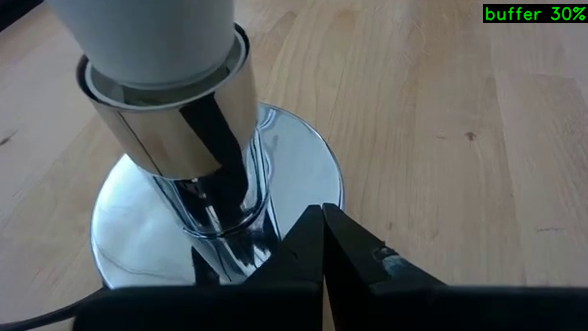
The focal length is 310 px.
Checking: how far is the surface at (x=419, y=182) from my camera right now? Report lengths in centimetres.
15.0

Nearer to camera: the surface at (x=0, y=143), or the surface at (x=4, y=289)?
surface at (x=4, y=289)

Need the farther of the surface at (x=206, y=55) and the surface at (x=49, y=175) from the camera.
surface at (x=49, y=175)

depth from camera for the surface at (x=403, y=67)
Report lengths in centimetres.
19.4

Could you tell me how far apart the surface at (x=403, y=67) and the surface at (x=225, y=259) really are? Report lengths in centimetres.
15.5

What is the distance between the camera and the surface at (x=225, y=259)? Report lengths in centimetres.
11.9

